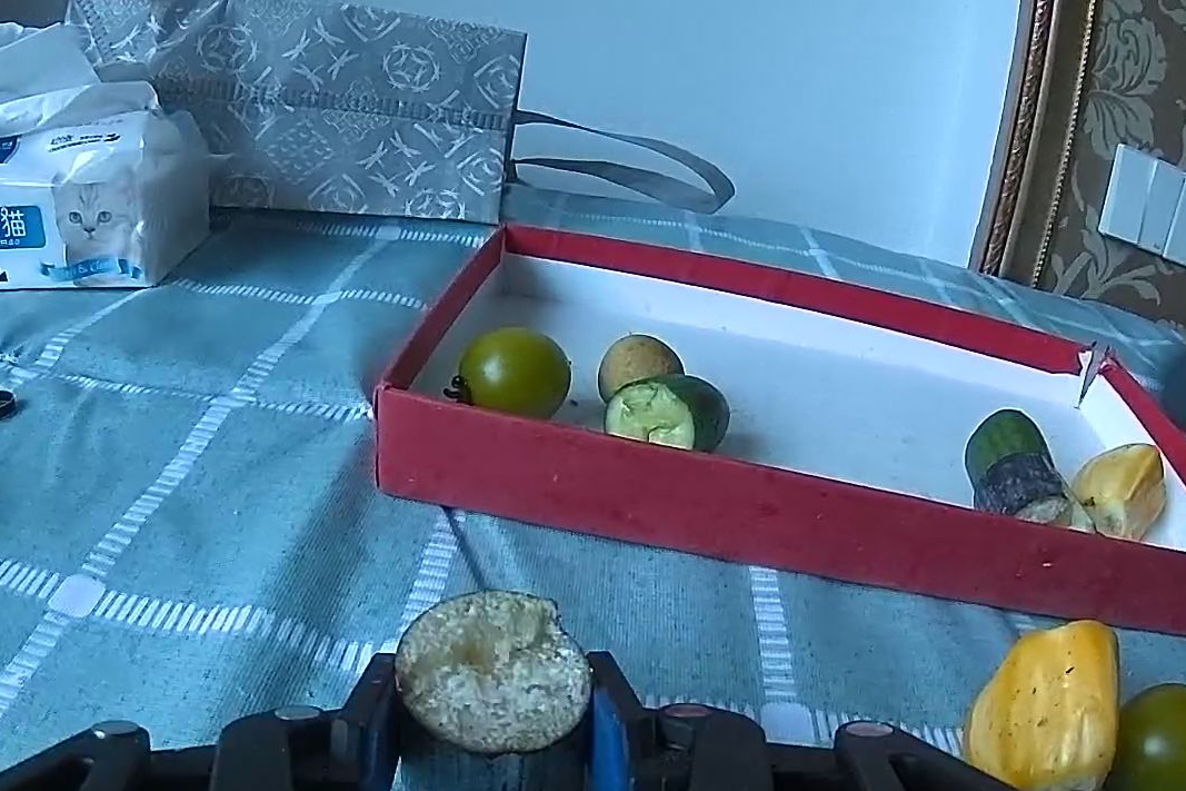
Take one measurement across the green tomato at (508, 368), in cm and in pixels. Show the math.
True size ~ 3.7 cm
Opposite edges: (460, 357), (570, 384)
Size in the image = sqrt((570 - 460)**2 + (384 - 357)**2) = 113 px
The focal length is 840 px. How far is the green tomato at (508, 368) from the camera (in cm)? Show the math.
Distance = focal length * true size / size in the image = 840 * 3.7 / 113 = 27.5 cm
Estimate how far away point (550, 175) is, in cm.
57.7
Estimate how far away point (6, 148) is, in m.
0.33
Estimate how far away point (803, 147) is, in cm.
69.3
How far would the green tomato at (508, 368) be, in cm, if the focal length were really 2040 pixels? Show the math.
Distance = focal length * true size / size in the image = 2040 * 3.7 / 113 = 66.8 cm
